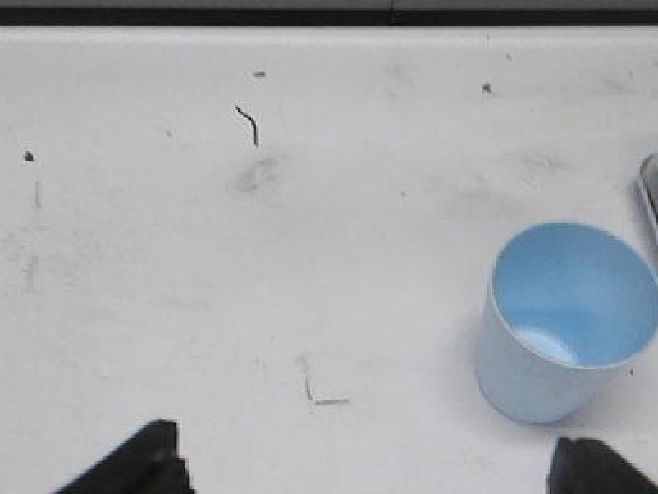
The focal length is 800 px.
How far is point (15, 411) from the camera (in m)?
0.381
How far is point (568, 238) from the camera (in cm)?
37.5
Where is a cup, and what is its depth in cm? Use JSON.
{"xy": [573, 307], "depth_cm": 40.8}
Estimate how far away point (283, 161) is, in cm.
48.0
